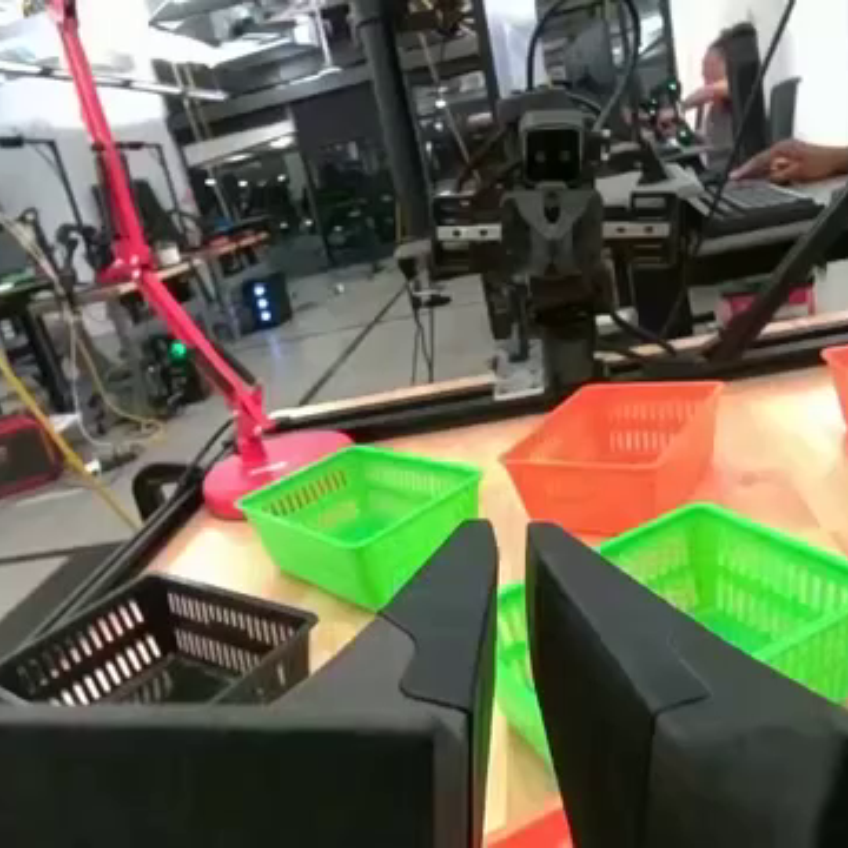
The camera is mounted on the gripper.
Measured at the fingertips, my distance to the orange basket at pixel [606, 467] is 14.8 inches.
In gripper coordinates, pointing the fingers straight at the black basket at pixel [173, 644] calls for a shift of 6.8 inches left and 8.9 inches down.
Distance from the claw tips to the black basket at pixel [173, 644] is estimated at 16.1 inches.
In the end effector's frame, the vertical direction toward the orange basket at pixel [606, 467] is down.
